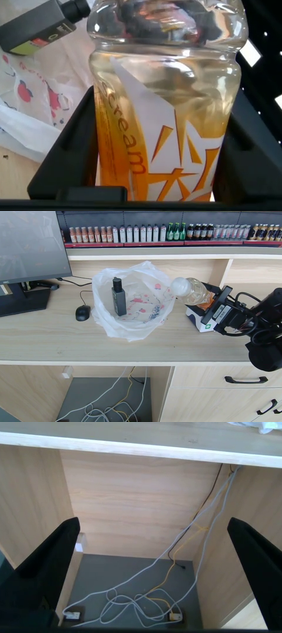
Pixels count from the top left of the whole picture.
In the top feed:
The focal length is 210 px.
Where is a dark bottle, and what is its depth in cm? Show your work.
Position in the image: (40, 24)
Edge pixels: (1, 47), (87, 2)
Size in the image = sqrt((87 - 1)^2 + (47 - 2)^2) = 97 px
Actual size: about 14.3 cm
Distance = focal length * actual size / size in the image = 210 * 14.3 / 97 = 31.0 cm
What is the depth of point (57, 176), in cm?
6.8
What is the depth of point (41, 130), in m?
0.20
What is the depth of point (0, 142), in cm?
20.5
